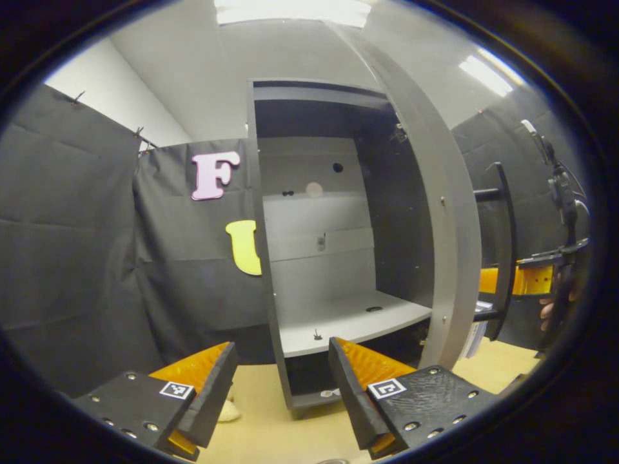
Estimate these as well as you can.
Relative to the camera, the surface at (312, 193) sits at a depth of 0.647 m.
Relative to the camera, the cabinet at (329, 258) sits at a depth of 0.641 m.
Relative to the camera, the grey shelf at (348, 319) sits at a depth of 0.450 m.
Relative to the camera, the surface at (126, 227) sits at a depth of 0.695 m.
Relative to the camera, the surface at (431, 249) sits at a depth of 0.409 m.
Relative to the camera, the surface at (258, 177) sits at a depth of 0.307 m.
